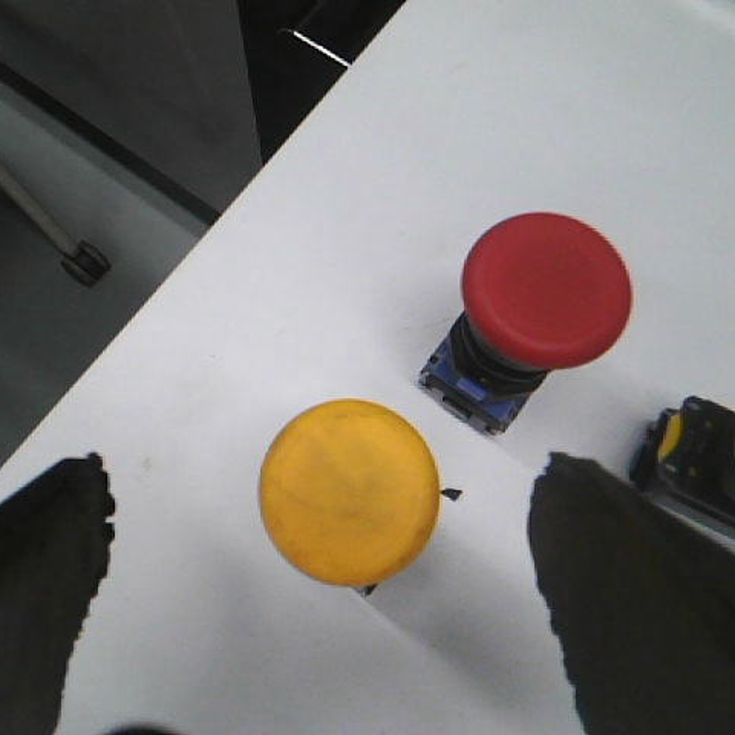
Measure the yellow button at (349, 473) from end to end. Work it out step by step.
Actual size ≈ 3.8 cm
Endpoints: (349, 400), (349, 585)
Apparent size = 585 - 400 = 185 px
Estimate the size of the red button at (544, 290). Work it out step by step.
Actual size ≈ 3.7 cm
Endpoints: (463, 290), (630, 290)
Apparent size = 630 - 463 = 167 px
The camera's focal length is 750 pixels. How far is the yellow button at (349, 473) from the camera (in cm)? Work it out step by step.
Depth = focal length × actual size / apparent size = 750 × 3.8 / 185 = 15.4 cm
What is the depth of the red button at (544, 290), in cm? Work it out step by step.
Depth = focal length × actual size / apparent size = 750 × 3.7 / 167 = 16.6 cm
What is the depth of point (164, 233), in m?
1.062
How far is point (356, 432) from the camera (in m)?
0.160
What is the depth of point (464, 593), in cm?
22.0
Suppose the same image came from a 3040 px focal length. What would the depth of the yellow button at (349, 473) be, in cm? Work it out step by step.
Depth = focal length × actual size / apparent size = 3040 × 3.8 / 185 = 62.4 cm
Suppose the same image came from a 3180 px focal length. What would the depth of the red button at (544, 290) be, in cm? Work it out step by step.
Depth = focal length × actual size / apparent size = 3180 × 3.7 / 167 = 70.5 cm
